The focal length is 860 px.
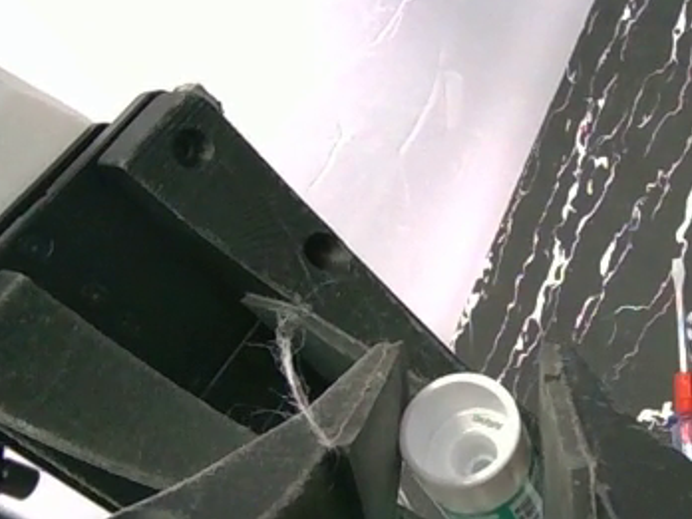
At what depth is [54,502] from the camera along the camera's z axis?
0.77 meters

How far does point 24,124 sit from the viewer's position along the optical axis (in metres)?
0.18

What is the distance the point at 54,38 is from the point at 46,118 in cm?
48.1

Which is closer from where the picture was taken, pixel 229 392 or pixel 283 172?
pixel 229 392

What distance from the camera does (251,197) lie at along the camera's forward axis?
0.18m

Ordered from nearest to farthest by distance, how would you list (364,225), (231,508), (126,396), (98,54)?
1. (231,508)
2. (126,396)
3. (98,54)
4. (364,225)

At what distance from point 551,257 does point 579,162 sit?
0.250 feet

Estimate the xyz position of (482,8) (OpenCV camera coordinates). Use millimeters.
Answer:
(113, -206, 703)

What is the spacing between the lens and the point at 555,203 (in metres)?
0.66

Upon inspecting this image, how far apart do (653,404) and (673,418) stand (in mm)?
36

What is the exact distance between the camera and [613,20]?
0.64 metres

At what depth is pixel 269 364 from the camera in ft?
0.66

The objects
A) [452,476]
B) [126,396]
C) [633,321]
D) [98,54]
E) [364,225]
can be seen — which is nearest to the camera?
[452,476]

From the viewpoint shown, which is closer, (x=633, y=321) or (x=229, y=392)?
(x=229, y=392)

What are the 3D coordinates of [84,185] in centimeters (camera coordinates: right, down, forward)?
(-4.8, -1.4, 17.5)

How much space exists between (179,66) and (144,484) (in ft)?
1.75

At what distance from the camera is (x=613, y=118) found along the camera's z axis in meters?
0.61

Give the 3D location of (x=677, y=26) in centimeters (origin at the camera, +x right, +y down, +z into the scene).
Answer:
(23.1, -16.4, 57.3)

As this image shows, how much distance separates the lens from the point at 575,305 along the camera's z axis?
60.5 cm

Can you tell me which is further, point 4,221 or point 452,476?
point 4,221

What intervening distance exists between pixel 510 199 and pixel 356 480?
2.126ft

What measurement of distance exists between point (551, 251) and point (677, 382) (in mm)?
192

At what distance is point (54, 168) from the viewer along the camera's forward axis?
0.603 ft
